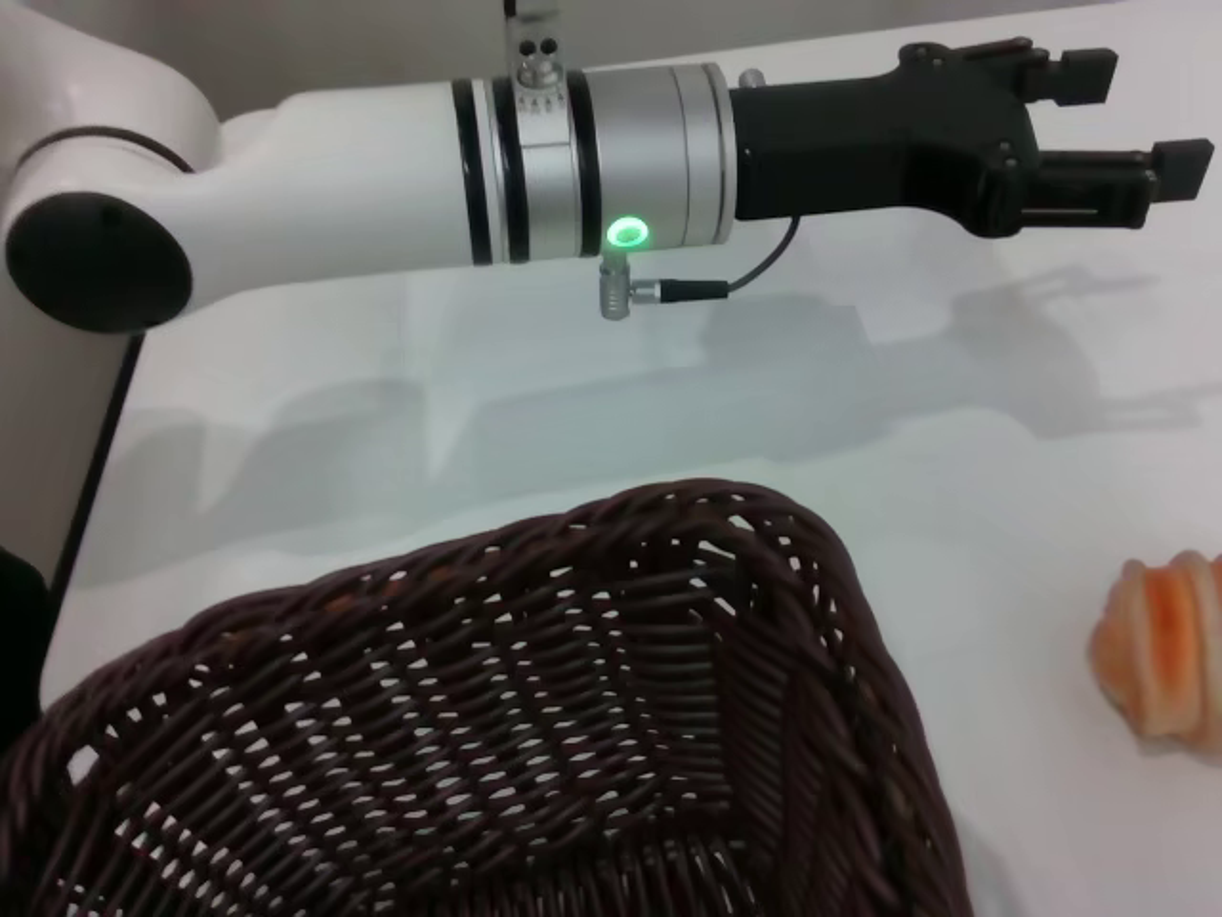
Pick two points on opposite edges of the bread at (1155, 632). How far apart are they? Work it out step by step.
Physical size ≈ 5.7 cm
Edge pixels: (1155, 568), (1155, 744)
Size in the image = 744 − 568 = 176 px
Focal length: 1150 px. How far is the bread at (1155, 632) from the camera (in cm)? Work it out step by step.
Depth = focal length × physical size / size in the image = 1150 × 5.7 / 176 = 37.2 cm
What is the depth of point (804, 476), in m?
0.48
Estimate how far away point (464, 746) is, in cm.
34.8
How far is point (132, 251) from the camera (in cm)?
32.4
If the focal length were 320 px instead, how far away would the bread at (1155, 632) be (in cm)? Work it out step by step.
Depth = focal length × physical size / size in the image = 320 × 5.7 / 176 = 10.4 cm
